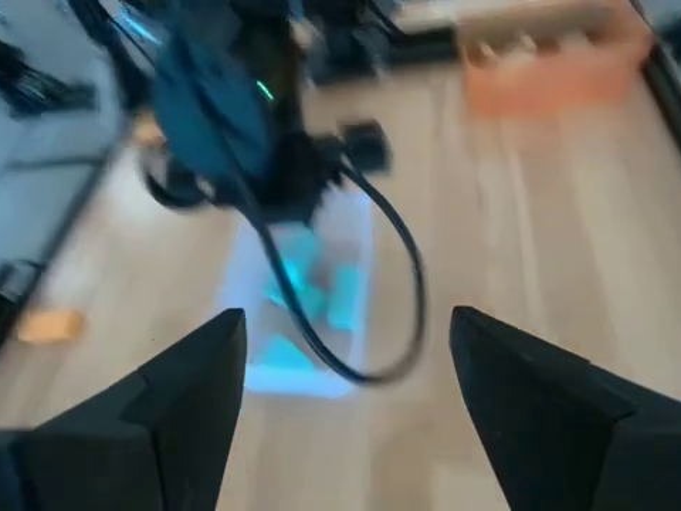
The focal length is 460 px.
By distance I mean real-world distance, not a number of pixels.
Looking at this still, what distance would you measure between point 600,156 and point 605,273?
0.506 feet

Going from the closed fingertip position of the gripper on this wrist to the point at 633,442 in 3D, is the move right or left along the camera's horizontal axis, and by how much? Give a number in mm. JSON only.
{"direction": "right", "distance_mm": 32}

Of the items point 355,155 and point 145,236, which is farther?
point 145,236

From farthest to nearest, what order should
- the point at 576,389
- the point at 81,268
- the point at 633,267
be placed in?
1. the point at 81,268
2. the point at 633,267
3. the point at 576,389

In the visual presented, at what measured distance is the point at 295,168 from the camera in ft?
1.027

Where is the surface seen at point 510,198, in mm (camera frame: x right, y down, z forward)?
(177, -61, 495)

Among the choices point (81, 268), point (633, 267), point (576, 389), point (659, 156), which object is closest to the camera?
point (576, 389)

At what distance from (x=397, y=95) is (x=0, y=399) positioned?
60.3 cm

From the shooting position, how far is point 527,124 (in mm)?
558

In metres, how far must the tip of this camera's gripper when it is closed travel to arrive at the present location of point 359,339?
0.324

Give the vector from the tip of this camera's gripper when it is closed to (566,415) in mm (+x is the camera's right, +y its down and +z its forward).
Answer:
(30, 5, -40)

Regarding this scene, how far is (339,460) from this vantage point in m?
0.365

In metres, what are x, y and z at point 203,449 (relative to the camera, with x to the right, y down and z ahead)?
(-0.022, 0.031, 0.071)

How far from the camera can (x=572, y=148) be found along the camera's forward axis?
521 millimetres

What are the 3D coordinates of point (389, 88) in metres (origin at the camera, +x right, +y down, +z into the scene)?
(0.068, -0.235, 0.653)

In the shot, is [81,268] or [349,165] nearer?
[349,165]

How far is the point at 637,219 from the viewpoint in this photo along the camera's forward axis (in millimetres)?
450

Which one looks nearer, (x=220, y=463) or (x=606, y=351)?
(x=220, y=463)

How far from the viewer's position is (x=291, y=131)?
321 millimetres

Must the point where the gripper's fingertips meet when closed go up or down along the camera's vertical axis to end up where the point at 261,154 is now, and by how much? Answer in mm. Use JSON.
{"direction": "up", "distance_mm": 76}

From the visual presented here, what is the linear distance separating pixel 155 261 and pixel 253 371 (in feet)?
0.685

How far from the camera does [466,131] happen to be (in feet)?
1.873

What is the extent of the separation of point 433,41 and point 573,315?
18.37 inches

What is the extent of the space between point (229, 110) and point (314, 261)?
266 mm

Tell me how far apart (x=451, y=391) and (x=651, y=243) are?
23.1 centimetres

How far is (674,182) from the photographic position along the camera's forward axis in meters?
0.466

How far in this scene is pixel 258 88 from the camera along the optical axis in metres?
0.231
